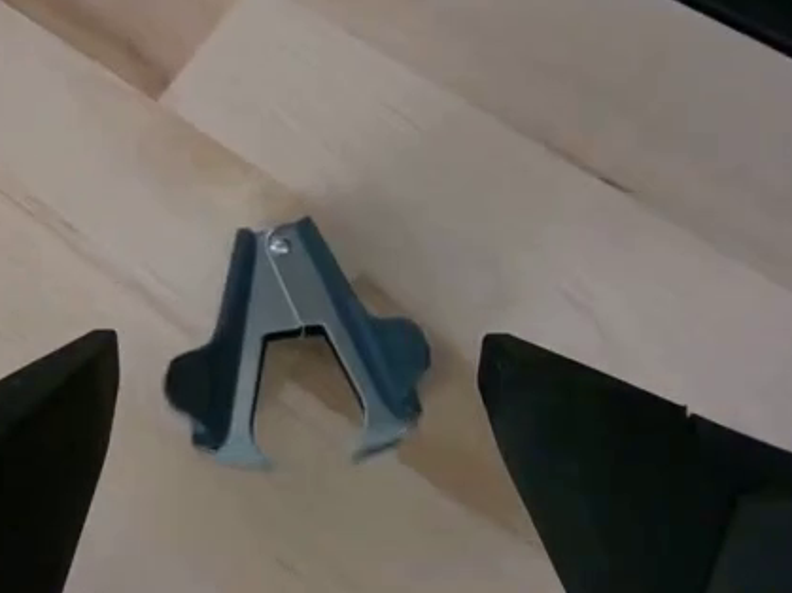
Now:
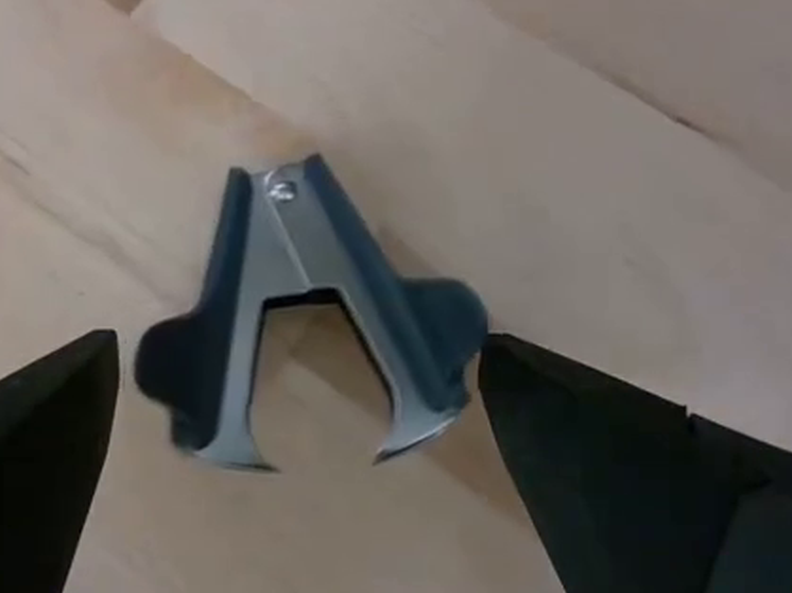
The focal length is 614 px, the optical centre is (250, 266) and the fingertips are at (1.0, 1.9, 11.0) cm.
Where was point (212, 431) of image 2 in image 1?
[224, 436]
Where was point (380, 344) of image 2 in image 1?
[354, 369]
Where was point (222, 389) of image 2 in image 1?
[232, 403]
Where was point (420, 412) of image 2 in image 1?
[384, 422]
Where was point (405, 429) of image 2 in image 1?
[373, 436]
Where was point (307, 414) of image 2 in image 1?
[300, 424]
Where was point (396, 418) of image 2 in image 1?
[365, 427]
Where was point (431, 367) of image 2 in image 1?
[392, 387]
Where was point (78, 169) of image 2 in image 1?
[115, 228]
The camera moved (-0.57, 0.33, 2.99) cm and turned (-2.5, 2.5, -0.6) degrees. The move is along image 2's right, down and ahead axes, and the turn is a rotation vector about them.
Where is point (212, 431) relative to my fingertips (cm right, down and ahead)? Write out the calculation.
Match in image 1: (224, 436)
Lens distortion: small
Without the rotation = (224, 436) rotated by (2.5, -2.5, 0.6) degrees = (196, 408)
Shift in y = 408 - 431 = -23 px
Pixels from centre = 408 - 266 = 142 px
Depth = (focal length * move down - pixels from centre * move ahead) / shift = (614 * 0.33 - 142 * 2.99) / (-23) = (202.62 - 424.58) / (-23) = -221.96 / (-23) = 9.7 cm
Right of the camera = (x - centre x) * depth / focal length = (212 - 250) * 9.7 / 614 = -0.6 cm
Down from the camera = (y - centre y) * depth / focal length = (431 - 266) * 9.7 / 614 = 2.6 cm
Offset = (right, down, depth) - fingertips = (-0.6, 2.6, 9.7) - (1.0, 1.9, 11.0) = (-1.6, 0.7, -1.3) cm
If I closed now, would that point be between the fingertips? yes
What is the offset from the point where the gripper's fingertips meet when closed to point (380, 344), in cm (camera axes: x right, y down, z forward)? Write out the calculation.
Match in image 1: (354, 369)
Lens distortion: small
Without the rotation = (354, 369) rotated by (2.5, -2.5, 0.6) degrees = (325, 342)
Shift in x = 325 - 380 = -55 px
Pixels from centre = 325 - 250 = 75 px
Depth = (focal length * move right - pixels from centre * move ahead) / shift = (614 * (-0.57) - 75 * 2.99) / (-55) = (-349.98 - 224.25) / (-55) = -574.23 / (-55) = 10.4 cm
Right of the camera = (x - centre x) * depth / focal length = (380 - 250) * 10.4 / 614 = 2.2 cm
Down from the camera = (y - centre y) * depth / focal length = (344 - 266) * 10.4 / 614 = 1.3 cm
Offset = (right, down, depth) - fingertips = (2.2, 1.3, 10.4) - (1.0, 1.9, 11.0) = (1.2, -0.6, -0.6) cm
If I closed now, would that point be between the fingertips? yes
